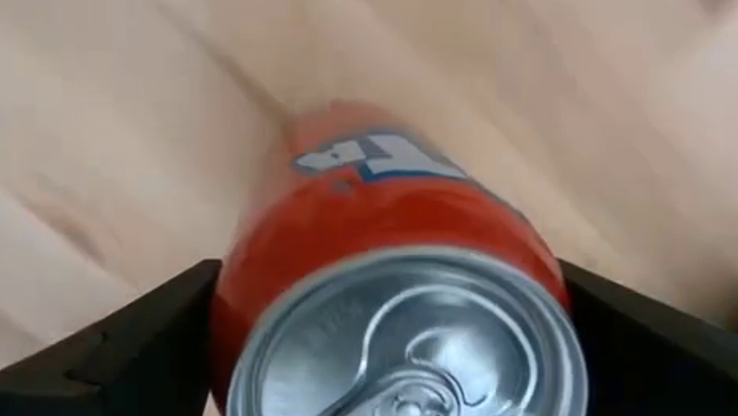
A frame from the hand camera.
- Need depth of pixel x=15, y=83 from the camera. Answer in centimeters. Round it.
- Somewhere near 17 cm.
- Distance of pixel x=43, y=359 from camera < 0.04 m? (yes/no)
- No
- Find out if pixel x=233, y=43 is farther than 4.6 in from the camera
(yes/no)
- Yes
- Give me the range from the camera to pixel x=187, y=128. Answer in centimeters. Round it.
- Looks like 18 cm.
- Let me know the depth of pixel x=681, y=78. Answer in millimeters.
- That's 189 mm.
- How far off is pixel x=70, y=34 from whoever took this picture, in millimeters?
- Roughly 164 mm from the viewpoint.
